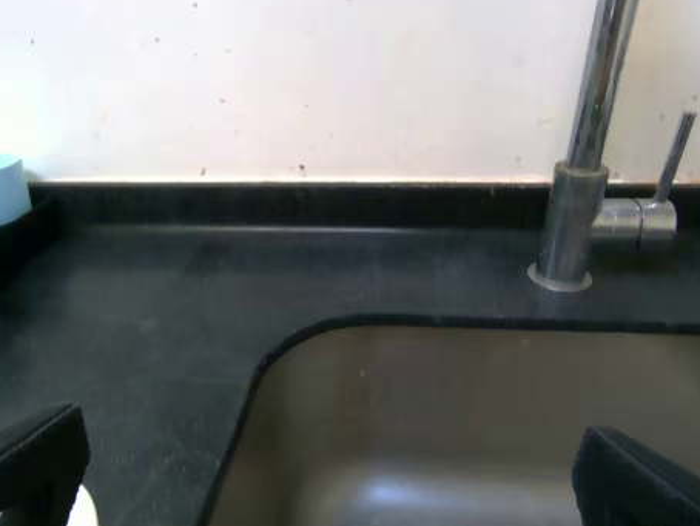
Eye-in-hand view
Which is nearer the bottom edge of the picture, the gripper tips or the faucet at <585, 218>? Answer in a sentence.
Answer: The gripper tips are nearer the bottom of the picture than the faucet at <585, 218>.
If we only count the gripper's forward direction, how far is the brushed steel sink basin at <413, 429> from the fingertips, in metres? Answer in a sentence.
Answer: Looking down the gripper's axis, the fingertips are behind the brushed steel sink basin at <413, 429> by 0.226 m.
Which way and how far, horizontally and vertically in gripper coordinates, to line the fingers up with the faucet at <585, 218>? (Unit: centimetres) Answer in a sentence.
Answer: The alignment correction needed for the faucet at <585, 218> in the gripper's frame is 17.9 cm to the right and 6.8 cm down.
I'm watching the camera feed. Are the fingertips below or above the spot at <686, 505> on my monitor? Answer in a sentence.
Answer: The fingertips appear above the spot at <686, 505> in the image.
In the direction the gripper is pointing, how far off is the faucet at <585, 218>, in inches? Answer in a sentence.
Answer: Projected onto the approach axis, the distance from the fingertips to the faucet at <585, 218> comes to 10.7 in.
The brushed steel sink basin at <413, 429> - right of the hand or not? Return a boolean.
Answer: true
